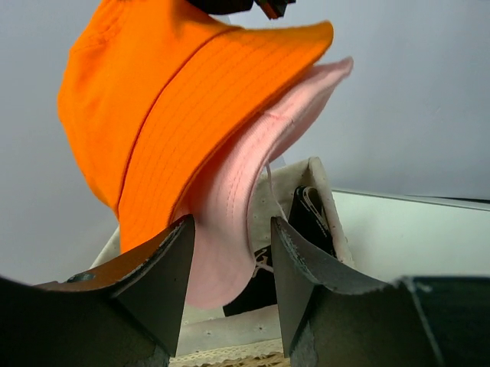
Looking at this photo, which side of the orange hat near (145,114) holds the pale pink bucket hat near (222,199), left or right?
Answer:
right
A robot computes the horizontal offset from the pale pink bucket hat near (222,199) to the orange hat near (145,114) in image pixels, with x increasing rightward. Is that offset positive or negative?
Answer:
negative
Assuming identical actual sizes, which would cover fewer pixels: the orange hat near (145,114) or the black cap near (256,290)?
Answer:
the black cap
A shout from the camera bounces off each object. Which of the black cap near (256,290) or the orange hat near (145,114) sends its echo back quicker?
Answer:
the orange hat
